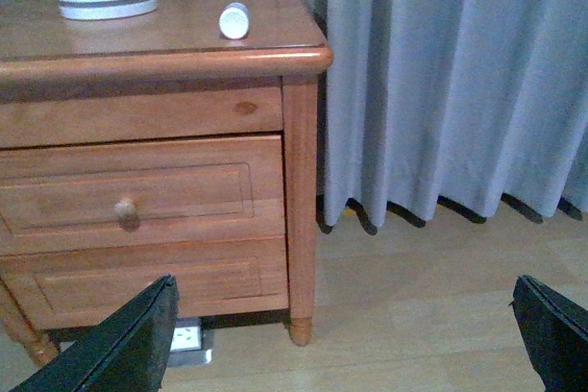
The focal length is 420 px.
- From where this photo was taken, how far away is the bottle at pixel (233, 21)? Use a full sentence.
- The bottle at pixel (233, 21) appears at a camera distance of 0.43 m.
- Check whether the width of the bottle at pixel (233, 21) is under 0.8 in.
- Nope
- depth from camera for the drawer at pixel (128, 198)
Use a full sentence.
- Seen from the camera, the drawer at pixel (128, 198) lies at a depth of 0.51 m.
